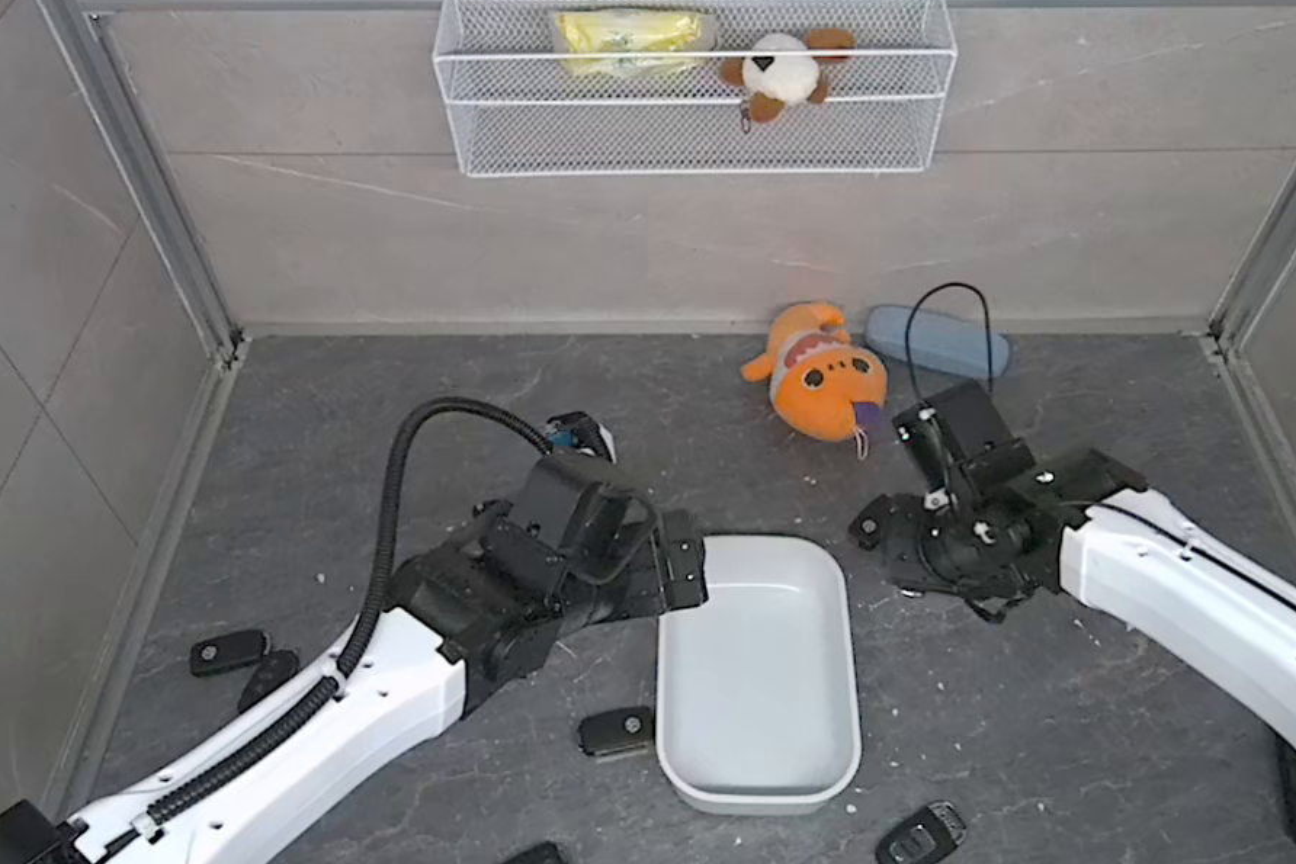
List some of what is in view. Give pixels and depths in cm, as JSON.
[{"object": "brown white plush dog", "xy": [767, 89], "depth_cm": 87.4}, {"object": "black silver car key", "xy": [907, 848], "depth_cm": 84.5}]
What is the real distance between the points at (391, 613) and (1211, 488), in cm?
88.5
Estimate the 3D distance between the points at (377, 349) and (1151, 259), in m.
0.89
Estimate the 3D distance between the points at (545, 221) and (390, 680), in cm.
73.3
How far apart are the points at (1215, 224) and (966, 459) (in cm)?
67.7
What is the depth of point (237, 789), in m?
0.46
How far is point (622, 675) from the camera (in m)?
0.96
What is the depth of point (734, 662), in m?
0.96
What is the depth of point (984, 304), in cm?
75.9
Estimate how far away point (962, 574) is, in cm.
74.0
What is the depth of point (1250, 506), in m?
1.08
